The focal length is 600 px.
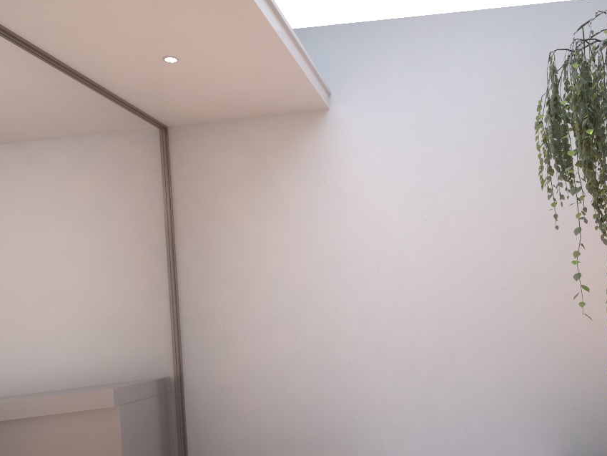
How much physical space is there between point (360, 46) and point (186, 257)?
1858 millimetres

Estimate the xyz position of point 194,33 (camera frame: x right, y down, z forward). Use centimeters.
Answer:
(-52, -95, 330)

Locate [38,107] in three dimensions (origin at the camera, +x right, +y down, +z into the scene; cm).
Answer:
(-121, -56, 341)

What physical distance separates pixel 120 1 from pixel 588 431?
3546 mm

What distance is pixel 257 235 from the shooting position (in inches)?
172

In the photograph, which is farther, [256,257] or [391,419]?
[256,257]

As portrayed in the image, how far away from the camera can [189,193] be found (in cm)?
455

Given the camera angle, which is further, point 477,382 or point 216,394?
point 216,394

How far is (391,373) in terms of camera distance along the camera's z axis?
158 inches

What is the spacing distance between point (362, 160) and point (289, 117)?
0.59 meters

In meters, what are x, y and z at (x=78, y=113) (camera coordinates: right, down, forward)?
(-1.14, -0.59, 3.71)

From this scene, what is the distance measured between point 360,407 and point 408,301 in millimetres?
768

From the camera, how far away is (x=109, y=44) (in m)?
3.43

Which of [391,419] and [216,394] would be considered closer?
[391,419]

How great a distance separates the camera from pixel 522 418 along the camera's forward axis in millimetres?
3729

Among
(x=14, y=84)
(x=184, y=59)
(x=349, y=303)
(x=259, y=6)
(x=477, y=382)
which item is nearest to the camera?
(x=259, y=6)

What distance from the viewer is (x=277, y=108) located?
4.35 m

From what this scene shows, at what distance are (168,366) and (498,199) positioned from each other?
2.39 metres

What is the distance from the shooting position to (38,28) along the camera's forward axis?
328 cm

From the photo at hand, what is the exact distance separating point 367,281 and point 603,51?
7.54ft

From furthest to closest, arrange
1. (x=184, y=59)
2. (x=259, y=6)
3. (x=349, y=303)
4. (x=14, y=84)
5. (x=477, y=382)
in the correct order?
(x=349, y=303) → (x=477, y=382) → (x=184, y=59) → (x=14, y=84) → (x=259, y=6)

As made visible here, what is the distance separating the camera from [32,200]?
3.28 meters

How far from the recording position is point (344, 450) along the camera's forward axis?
402 centimetres
